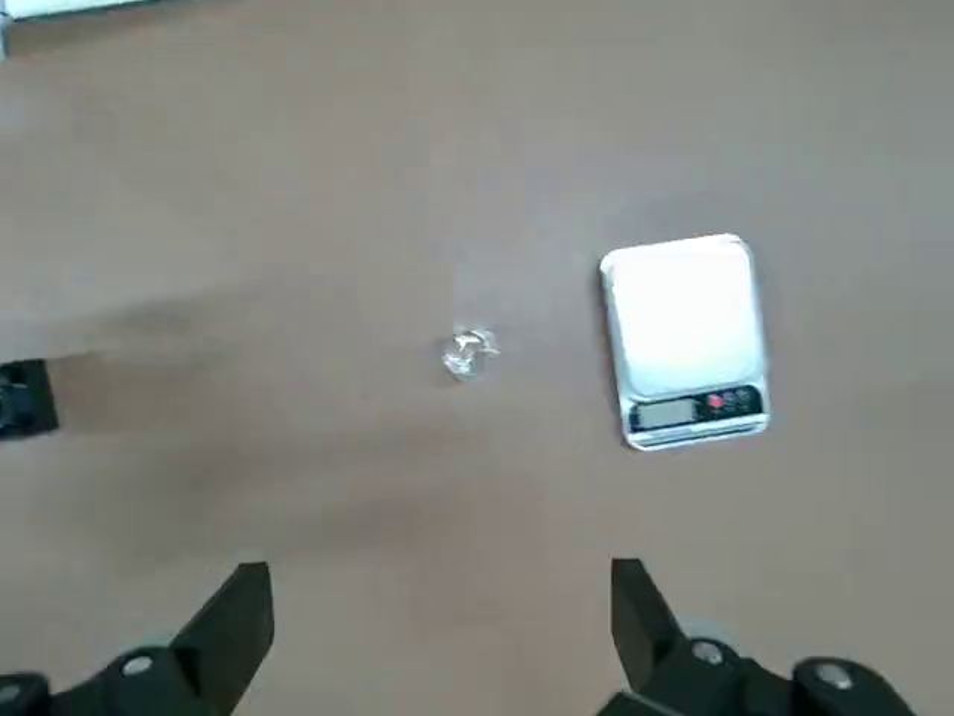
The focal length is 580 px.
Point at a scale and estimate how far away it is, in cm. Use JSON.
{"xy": [686, 342], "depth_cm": 56.6}
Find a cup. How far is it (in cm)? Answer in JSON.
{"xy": [467, 354], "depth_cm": 59.5}
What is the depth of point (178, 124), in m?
0.584
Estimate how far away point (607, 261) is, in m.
0.572
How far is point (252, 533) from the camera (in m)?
0.604
